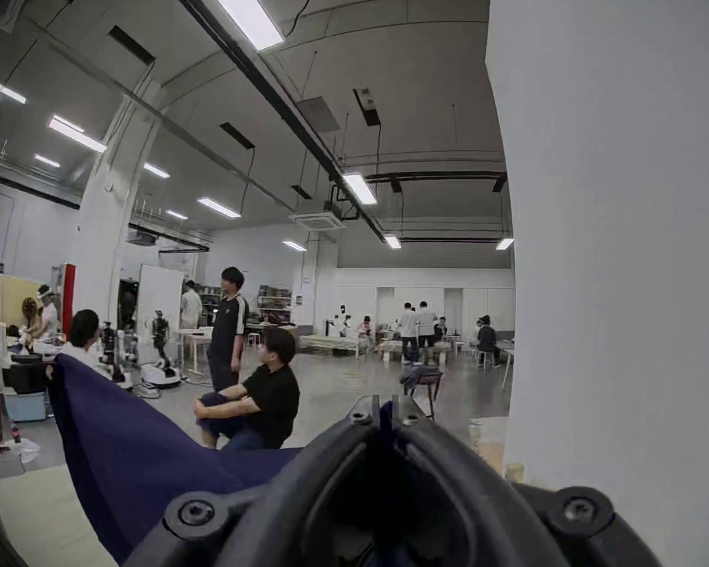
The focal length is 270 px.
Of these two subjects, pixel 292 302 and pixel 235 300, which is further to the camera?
pixel 292 302

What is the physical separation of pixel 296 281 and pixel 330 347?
8.460 ft

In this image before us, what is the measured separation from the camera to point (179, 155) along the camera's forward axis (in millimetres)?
6179

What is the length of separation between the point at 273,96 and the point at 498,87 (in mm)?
2453

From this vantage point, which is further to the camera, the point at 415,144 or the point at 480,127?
the point at 415,144

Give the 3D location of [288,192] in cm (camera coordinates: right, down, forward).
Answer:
(-225.7, -302.5, 872.1)

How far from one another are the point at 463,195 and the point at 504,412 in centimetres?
684.2

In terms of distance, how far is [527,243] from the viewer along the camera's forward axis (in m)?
0.972

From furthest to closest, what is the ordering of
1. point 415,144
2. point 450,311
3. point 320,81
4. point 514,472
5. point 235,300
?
point 450,311
point 415,144
point 320,81
point 235,300
point 514,472

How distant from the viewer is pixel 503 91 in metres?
1.069

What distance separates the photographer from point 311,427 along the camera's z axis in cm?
293.9

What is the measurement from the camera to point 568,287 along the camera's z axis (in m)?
0.606

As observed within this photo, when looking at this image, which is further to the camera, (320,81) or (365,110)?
(365,110)

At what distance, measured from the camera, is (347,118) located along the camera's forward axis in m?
5.112

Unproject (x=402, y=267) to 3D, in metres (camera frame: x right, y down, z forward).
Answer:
(1.498, -0.490, 8.328)

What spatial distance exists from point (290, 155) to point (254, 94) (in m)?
2.296

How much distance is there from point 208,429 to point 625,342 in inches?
73.04

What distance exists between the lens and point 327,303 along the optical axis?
8.714 m

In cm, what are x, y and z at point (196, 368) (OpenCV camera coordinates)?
(-320.9, 168.0, 477.1)

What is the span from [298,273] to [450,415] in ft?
23.318

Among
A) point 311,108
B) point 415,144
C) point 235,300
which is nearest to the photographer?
point 235,300

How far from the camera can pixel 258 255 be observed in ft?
31.847

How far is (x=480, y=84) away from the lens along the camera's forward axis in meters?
3.647
